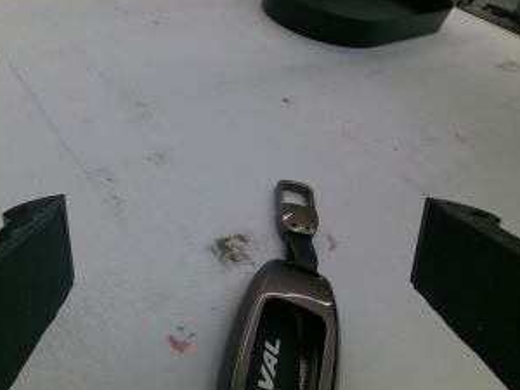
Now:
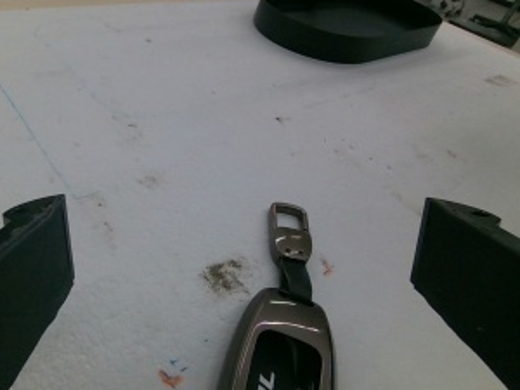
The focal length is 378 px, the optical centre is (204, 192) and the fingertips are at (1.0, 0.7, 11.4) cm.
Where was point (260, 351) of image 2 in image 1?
[266, 318]
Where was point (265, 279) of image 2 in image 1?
[271, 252]
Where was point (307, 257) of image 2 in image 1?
[313, 232]
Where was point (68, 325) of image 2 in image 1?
[79, 291]
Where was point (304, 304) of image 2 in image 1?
[309, 275]
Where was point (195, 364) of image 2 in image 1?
[202, 331]
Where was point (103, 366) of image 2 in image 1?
[113, 330]
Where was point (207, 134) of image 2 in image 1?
[214, 114]
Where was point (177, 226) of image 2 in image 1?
[185, 201]
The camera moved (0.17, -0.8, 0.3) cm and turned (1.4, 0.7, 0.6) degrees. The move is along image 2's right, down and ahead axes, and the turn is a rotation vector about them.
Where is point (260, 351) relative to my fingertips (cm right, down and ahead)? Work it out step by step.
In image 1: (266, 318)
Lens distortion: small
With the camera's turn undone = (266, 318) rotated by (-1.4, -0.7, -0.6) degrees = (263, 327)
Shift in y = 327 - 351 = -24 px
Pixels from centre = 327 - 192 = 135 px
Depth = (focal length · move down - pixels from centre · move ahead) / shift = (378 · (-0.8) - 135 · 0.3) / (-24) = (-302.4 - 40.5) / (-24) = -342.9 / (-24) = 14.3 cm
Right of the camera = (x - centre x) · depth / focal length = (260 - 204) · 14.3 / 378 = 2.1 cm
Down from the camera = (y - centre y) · depth / focal length = (351 - 192) · 14.3 / 378 = 6.0 cm
From the fingertips = (right, down, depth) - fingertips = (2.1, 6.0, 14.3) - (1.0, 0.7, 11.4) = (1.1, 5.3, 2.9) cm
Between the fingers? no
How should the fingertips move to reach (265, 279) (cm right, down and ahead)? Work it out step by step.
In image 1: (271, 252)
Lens distortion: small
With the camera's turn undone = (271, 252) rotated by (-1.4, -0.7, -0.6) degrees = (267, 261)
Shift in y = 261 - 279 = -18 px
Pixels from centre = 261 - 192 = 69 px
Depth = (focal length · move down - pixels from centre · move ahead) / shift = (378 · (-0.8) - 69 · 0.3) / (-18) = (-302.4 - 20.7) / (-18) = -323.1 / (-18) = 18.0 cm
Right of the camera = (x - centre x) · depth / focal length = (265 - 204) · 18.0 / 378 = 2.9 cm
Down from the camera = (y - centre y) · depth / focal length = (279 - 192) · 18.0 / 378 = 4.1 cm
From the fingertips = (right, down, depth) - fingertips = (2.9, 4.1, 18.0) - (1.0, 0.7, 11.4) = (1.9, 3.4, 6.6) cm
Between the fingers? no
